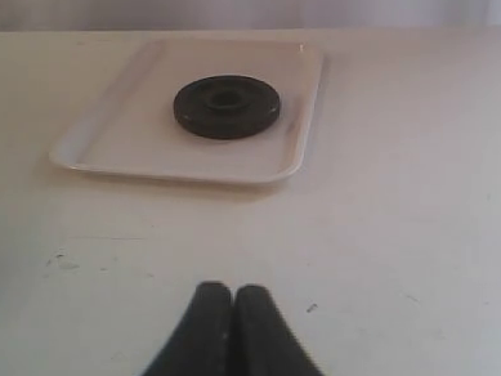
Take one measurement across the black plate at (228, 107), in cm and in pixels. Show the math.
Physical size ≈ 9.3 cm
Edge pixels: (173, 107), (281, 107)
Apparent size = 281 − 173 = 108 px
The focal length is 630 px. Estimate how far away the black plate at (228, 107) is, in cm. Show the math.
Distance = focal length × physical size / apparent size = 630 × 9.3 / 108 = 54.2 cm
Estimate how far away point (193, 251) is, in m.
0.410
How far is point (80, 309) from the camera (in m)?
0.372
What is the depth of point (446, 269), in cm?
38.3
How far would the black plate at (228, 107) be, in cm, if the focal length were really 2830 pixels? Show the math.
Distance = focal length × physical size / apparent size = 2830 × 9.3 / 108 = 243.7 cm
